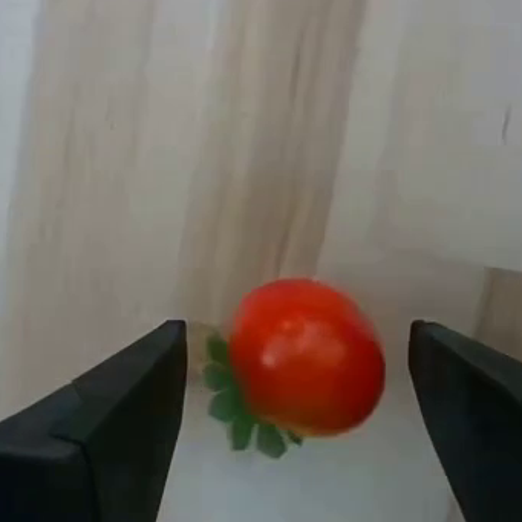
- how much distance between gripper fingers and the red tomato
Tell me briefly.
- 1.7cm away.
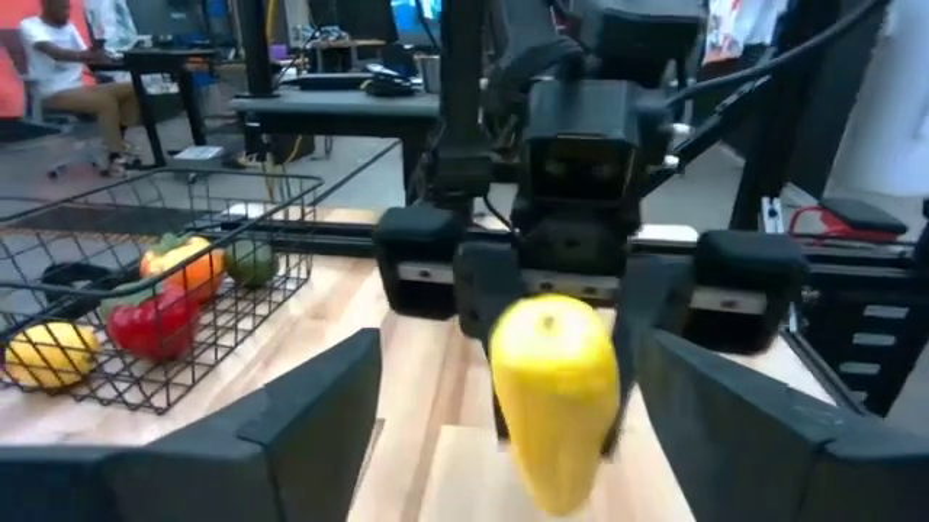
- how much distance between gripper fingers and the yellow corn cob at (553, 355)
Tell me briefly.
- 3.4cm away.
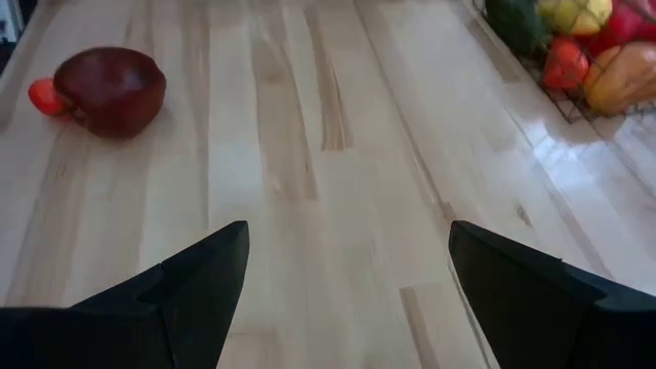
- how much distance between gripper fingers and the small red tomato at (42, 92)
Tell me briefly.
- 30.2cm away.
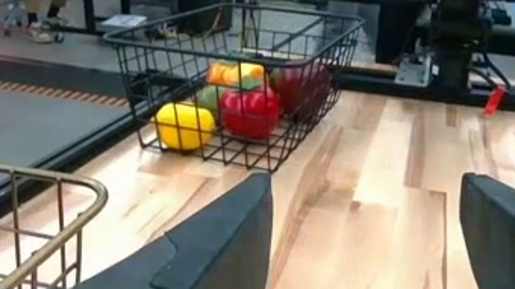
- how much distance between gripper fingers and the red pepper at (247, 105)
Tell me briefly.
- 44.6cm away.
